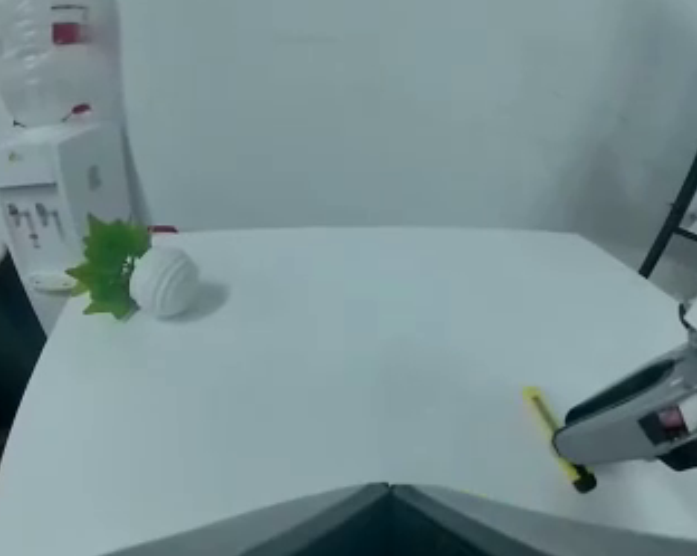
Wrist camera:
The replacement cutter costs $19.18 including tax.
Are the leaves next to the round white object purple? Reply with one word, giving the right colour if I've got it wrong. Green
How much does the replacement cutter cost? $19.18
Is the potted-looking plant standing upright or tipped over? It is tipped over on its side, with its leaves pointing to the left.
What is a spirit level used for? Checking whether a surface is level
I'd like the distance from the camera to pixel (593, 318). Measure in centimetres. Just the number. 36.7
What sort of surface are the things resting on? They are resting on a smooth white tabletop.
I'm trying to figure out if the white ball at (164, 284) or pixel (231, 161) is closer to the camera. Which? white ball at (164, 284)
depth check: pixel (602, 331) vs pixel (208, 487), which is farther pixel (602, 331)
